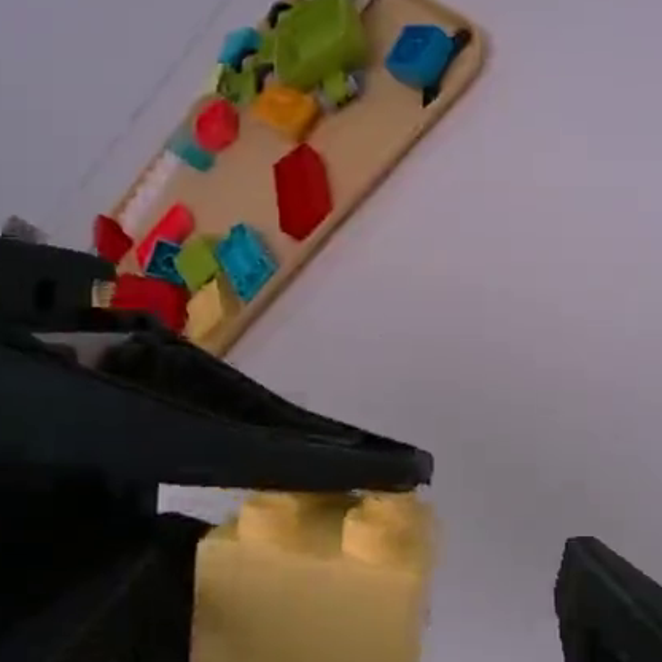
1. How far apart sideways are the gripper tips and the yellow block located at (307, 616), and in what direction (mm)? No need to be exact. Spell it out.
Left: eight millimetres
